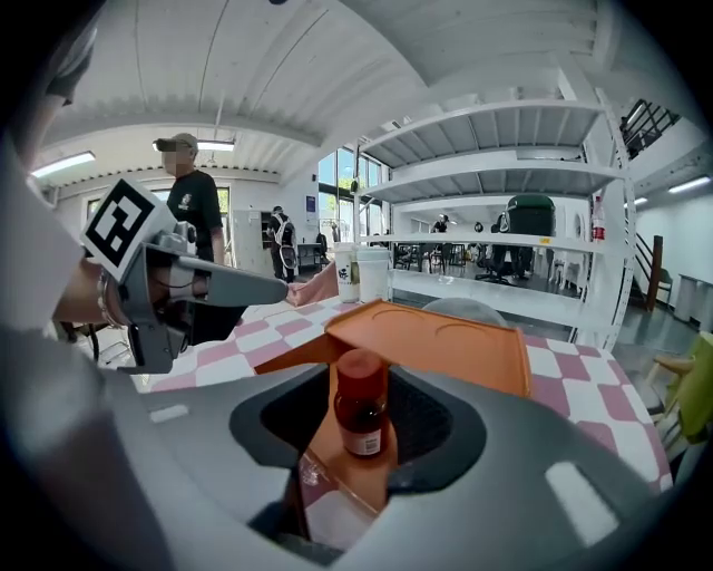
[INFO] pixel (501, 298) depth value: 91.5 centimetres
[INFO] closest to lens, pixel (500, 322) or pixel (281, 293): pixel (281, 293)
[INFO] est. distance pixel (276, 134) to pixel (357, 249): 265.1 centimetres
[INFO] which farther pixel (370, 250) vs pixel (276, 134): pixel (276, 134)
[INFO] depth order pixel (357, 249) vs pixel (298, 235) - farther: pixel (298, 235)
